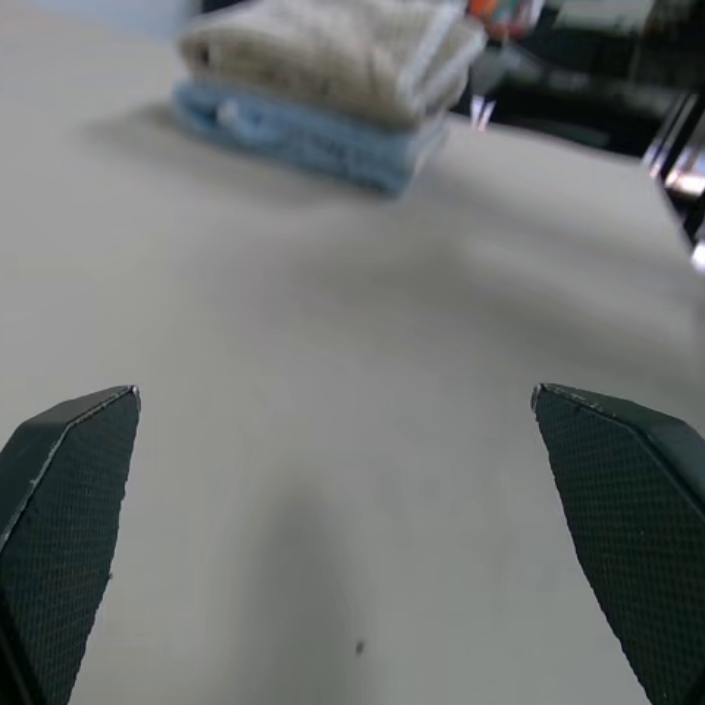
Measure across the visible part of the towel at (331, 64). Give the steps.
True span ≈ 16.8 cm
Edges: (187, 64), (469, 64)
Span in pixels = 469 − 187 = 282 px
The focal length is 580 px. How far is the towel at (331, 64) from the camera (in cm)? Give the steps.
Distance = focal length × true span / span in pixels = 580 × 16.8 / 282 = 34.6 cm
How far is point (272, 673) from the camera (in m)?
0.106
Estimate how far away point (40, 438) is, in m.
0.074
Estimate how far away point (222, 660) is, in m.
0.105
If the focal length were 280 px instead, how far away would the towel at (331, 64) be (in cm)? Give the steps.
Distance = focal length × true span / span in pixels = 280 × 16.8 / 282 = 16.7 cm
